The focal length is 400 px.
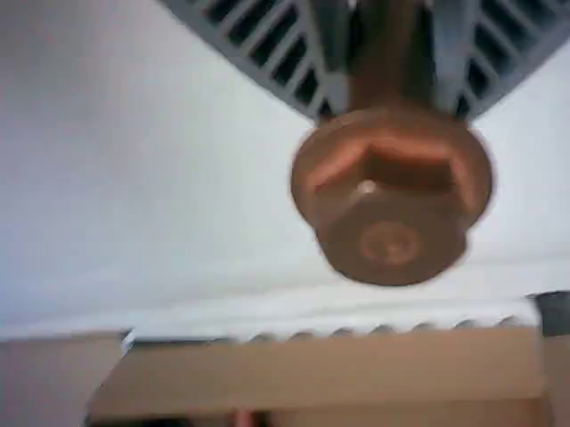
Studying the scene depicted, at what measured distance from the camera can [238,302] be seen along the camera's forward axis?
0.267 metres

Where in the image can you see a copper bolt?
(391,191)

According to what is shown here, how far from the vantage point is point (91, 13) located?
300 millimetres

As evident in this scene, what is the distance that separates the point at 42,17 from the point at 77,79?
0.054 metres

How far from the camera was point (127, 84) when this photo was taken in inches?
11.77

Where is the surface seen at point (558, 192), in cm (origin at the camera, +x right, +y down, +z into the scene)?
(21.8, -1.2, 31.2)

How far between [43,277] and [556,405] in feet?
1.148

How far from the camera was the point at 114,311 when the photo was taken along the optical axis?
25.6 cm

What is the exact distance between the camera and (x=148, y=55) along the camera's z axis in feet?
1.002

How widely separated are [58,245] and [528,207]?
33.8 centimetres

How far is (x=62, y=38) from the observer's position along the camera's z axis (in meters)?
0.297

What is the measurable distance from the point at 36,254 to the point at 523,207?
34.6cm

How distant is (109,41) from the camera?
0.989 feet

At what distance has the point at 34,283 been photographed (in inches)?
9.92

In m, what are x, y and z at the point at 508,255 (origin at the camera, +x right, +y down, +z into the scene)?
(0.174, 0.035, 0.304)
